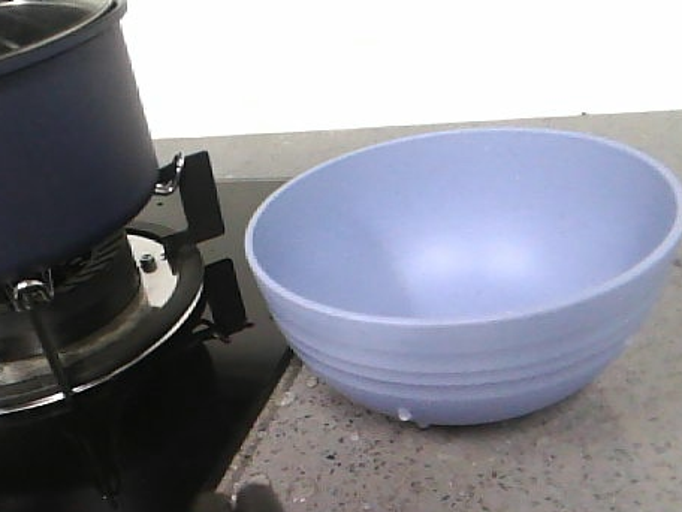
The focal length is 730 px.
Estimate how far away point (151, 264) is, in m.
0.399
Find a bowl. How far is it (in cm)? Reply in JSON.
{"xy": [458, 276], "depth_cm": 32.9}
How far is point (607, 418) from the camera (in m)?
0.263
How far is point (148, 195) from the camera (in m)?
0.345
